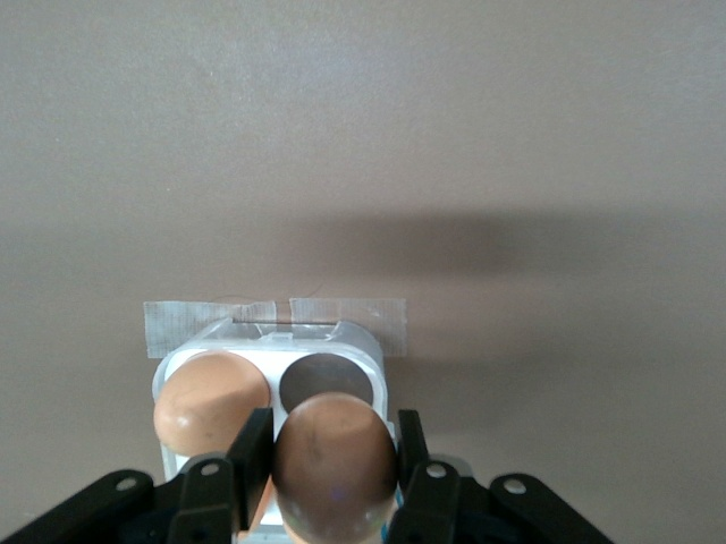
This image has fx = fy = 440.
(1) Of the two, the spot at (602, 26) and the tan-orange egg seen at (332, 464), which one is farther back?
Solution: It's the spot at (602, 26).
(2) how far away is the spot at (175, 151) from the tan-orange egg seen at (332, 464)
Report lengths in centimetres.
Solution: My estimate is 15.4 cm.
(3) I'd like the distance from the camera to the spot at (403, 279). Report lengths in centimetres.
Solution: Close to 21.1 cm.
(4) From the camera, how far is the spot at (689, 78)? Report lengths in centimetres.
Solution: Approximately 18.3 cm.
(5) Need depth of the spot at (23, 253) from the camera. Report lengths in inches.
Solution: I'd estimate 8.5 in.
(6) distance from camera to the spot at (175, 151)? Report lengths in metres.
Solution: Depth: 0.200 m.
